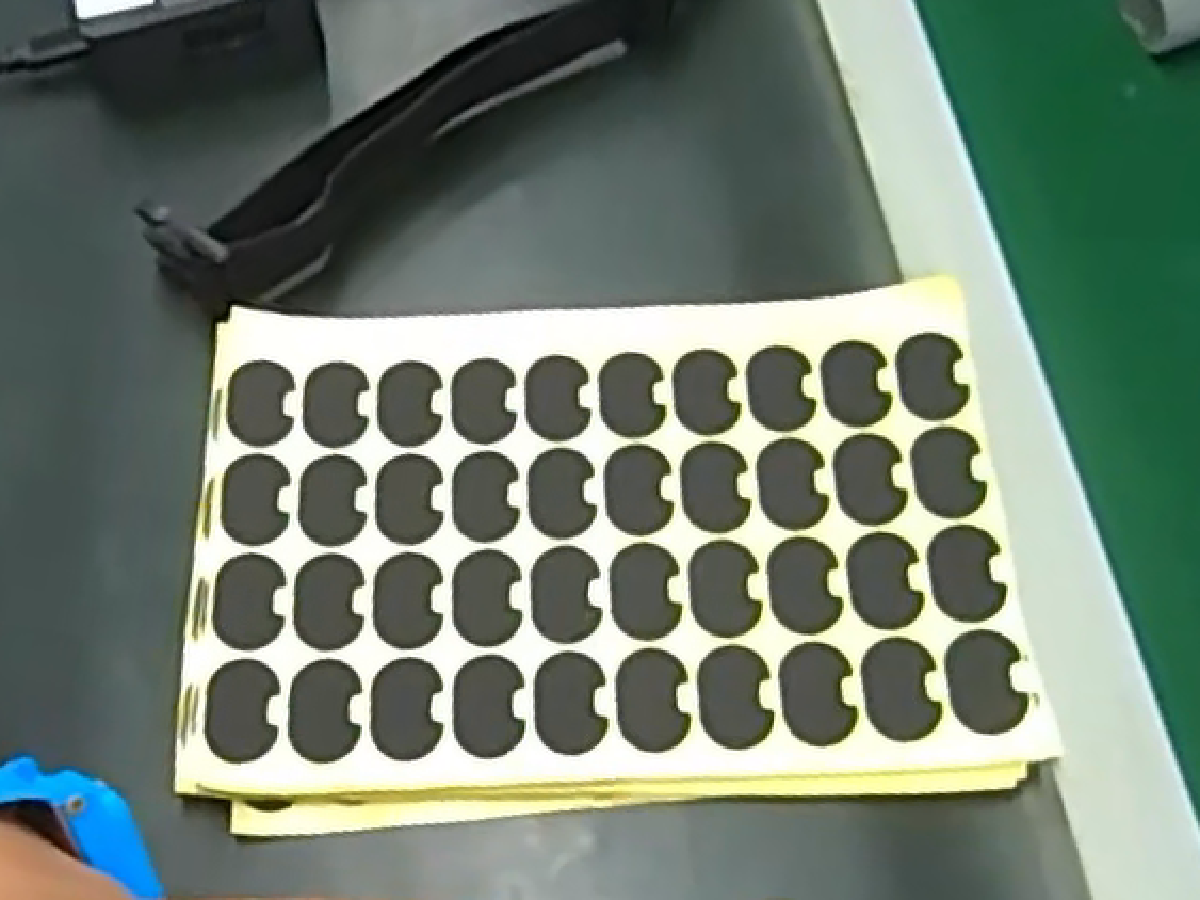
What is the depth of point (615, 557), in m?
0.389
